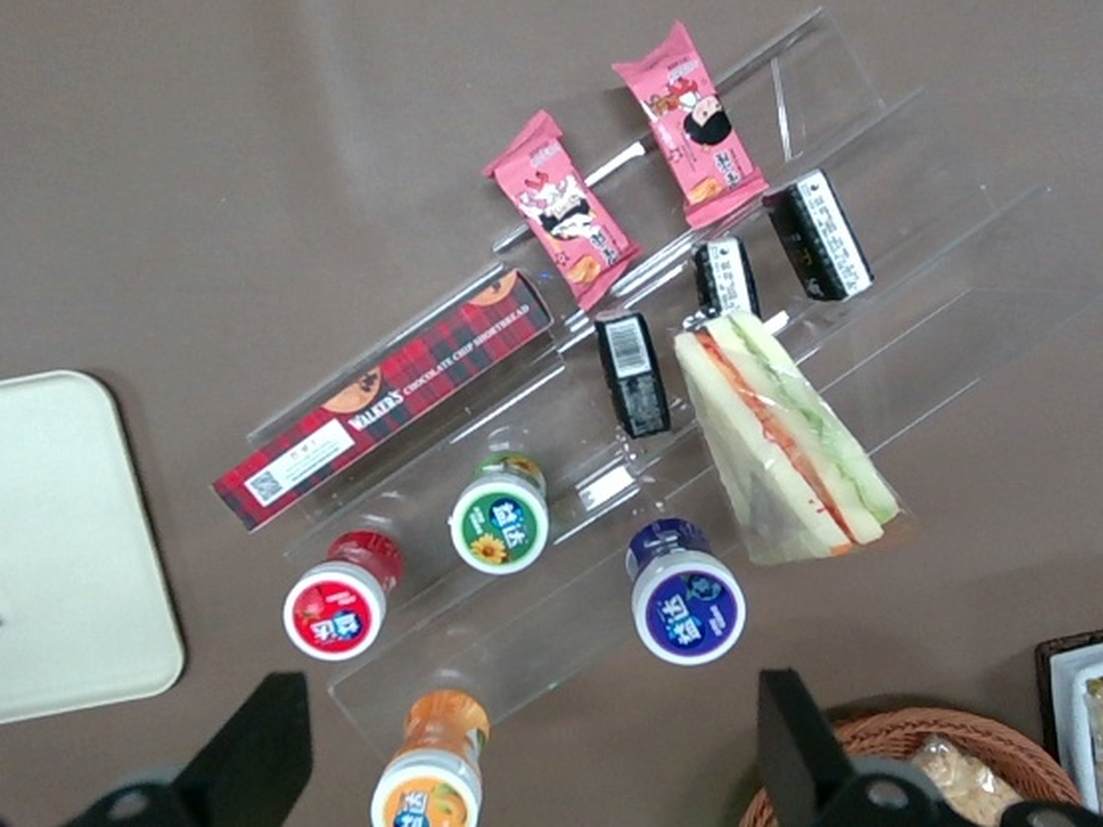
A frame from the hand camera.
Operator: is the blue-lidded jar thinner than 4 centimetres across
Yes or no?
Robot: no
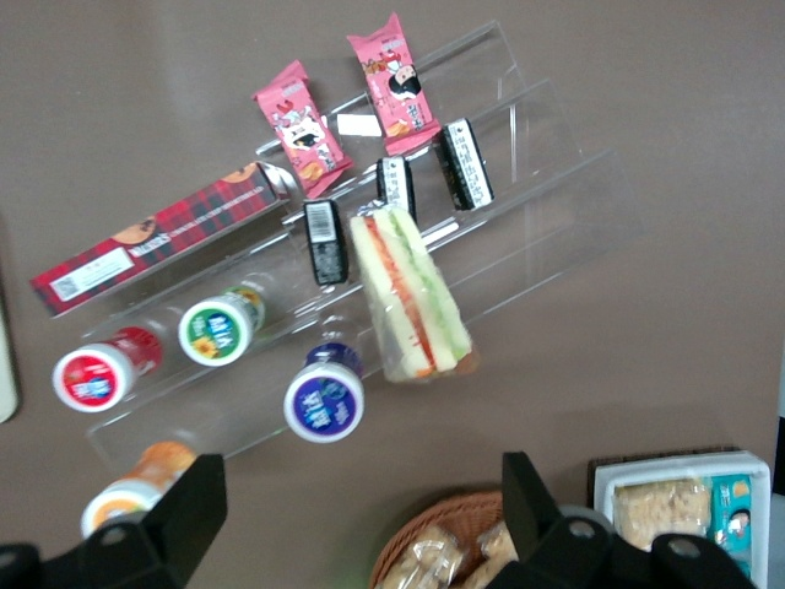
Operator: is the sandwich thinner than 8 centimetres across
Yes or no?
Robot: yes
